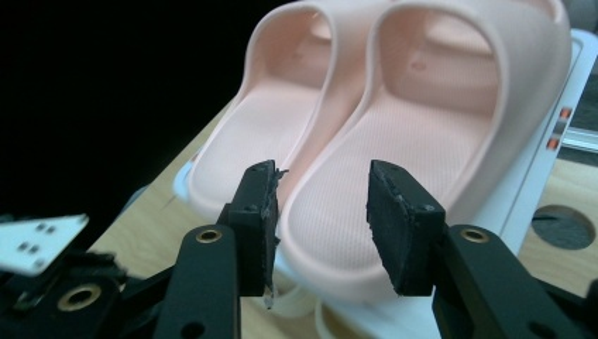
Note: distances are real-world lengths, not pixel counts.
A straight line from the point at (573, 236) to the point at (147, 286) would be 38.5 cm long.
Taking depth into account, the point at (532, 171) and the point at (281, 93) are 19.1 cm apart.
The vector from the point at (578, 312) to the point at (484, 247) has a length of 2.0 cm.
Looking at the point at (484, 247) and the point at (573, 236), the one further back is the point at (573, 236).
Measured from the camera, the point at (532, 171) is 18.0 cm away.
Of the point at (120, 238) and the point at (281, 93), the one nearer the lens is the point at (281, 93).
